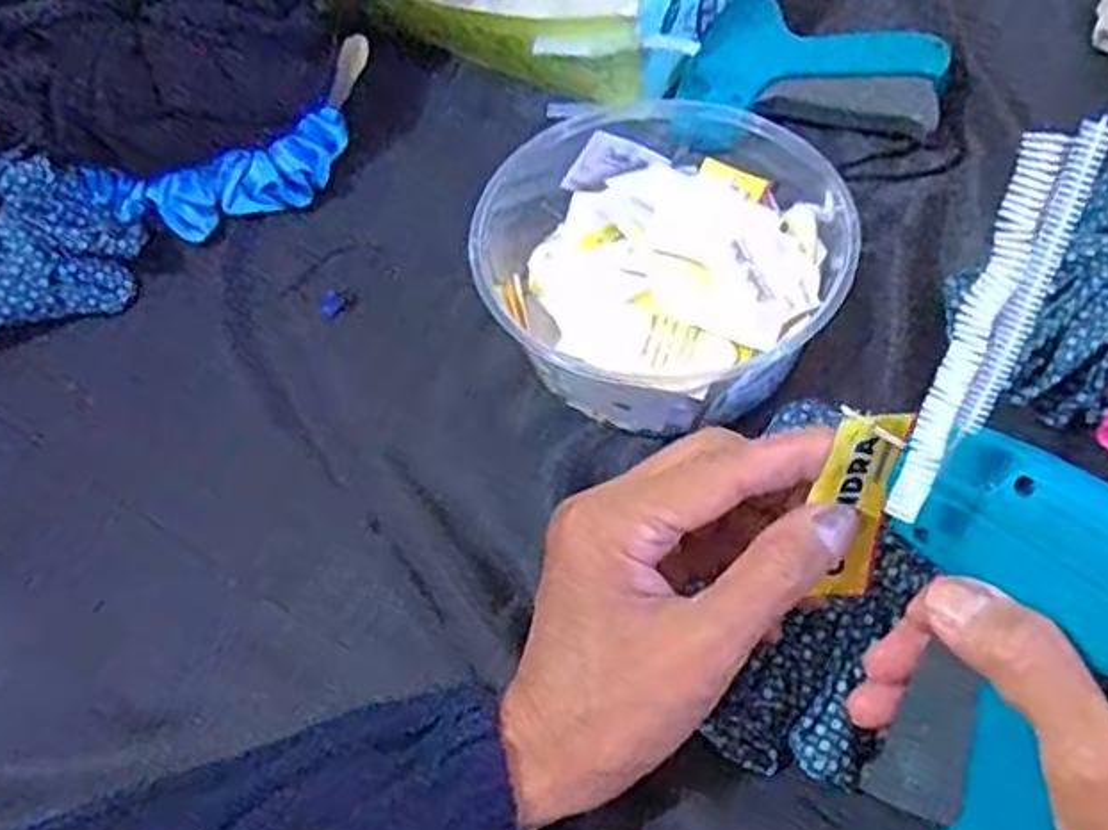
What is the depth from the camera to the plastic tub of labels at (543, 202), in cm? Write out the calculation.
Edge pixels: (466, 253), (861, 253)
Real size parallel to the image plane ≈ 16.3 cm
Size in pixels = 861 - 466 = 395 px
Focal length ≈ 1030 px
Depth = focal length · real size / size in pixels = 1030 · 16.3 / 395 = 42.5 cm
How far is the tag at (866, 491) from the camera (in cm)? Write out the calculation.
Edge pixels: (873, 414), (821, 597)
Real size parallel to the image plane ≈ 5.7 cm
Size in pixels = √((873 - 821)² + (597 - 414)²) = 190 px
Depth = focal length · real size / size in pixels = 1030 · 5.7 / 190 = 30.9 cm
